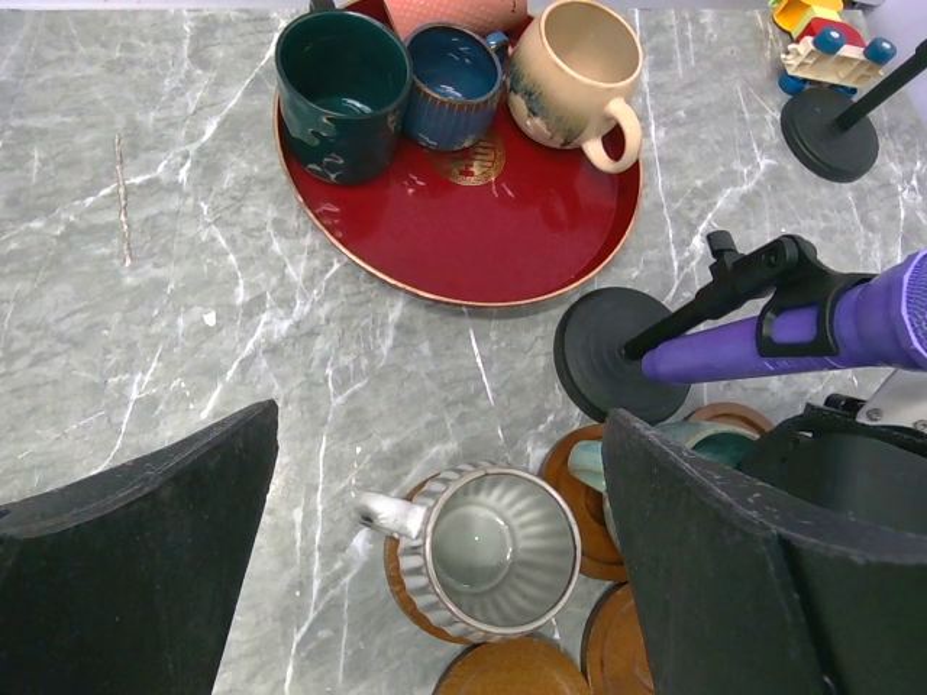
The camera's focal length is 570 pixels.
[INFO] the red plate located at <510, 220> side-to-side offset relative to the gripper: 4.2 centimetres right
[INFO] nearer jaws the teal cup located at <342, 64> vs the purple microphone located at <879, 317>: the purple microphone
[INFO] the red plate depth along approach from the gripper tips: 29.5 centimetres
